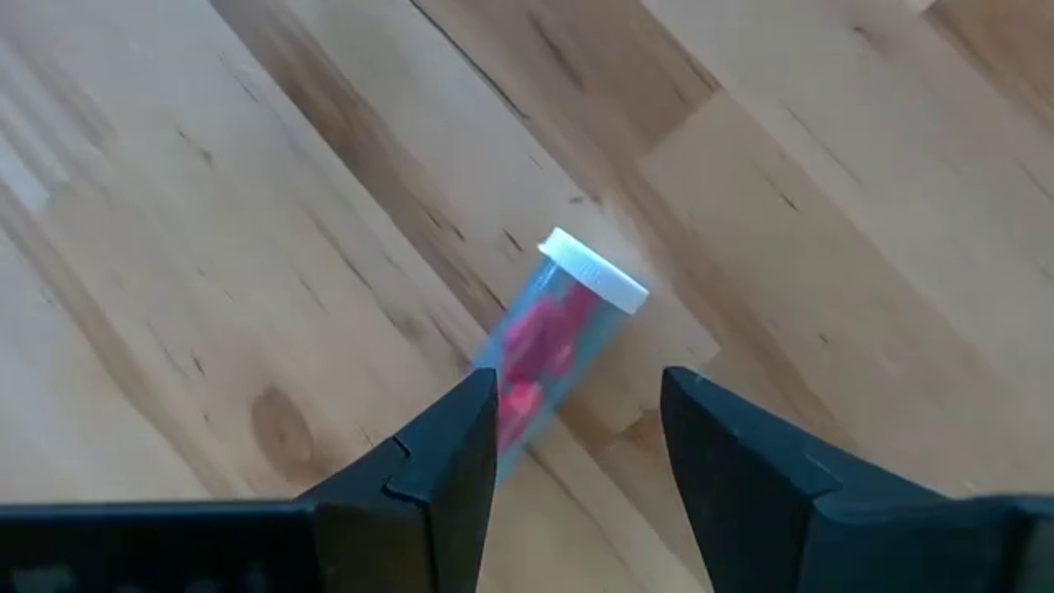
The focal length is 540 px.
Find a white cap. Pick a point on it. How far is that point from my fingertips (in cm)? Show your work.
Where the fingertips would meet: at (590, 387), depth ≈ 10.9 cm
White cap: at (572, 256), depth ≈ 13.1 cm
Forward = object depth − fingertip depth = 13.1 − 10.9 = 2.2 cm
Right of the fingertips ≈ -0.2 cm
Down from the fingertips ≈ -2.8 cm
Straight-line distance = √(forward² + right² + down²) = √(2.2² + (-0.2)² + (-2.8)²) = 3.6 cm
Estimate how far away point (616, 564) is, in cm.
14.0
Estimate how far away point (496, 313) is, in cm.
14.4
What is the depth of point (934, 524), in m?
0.04
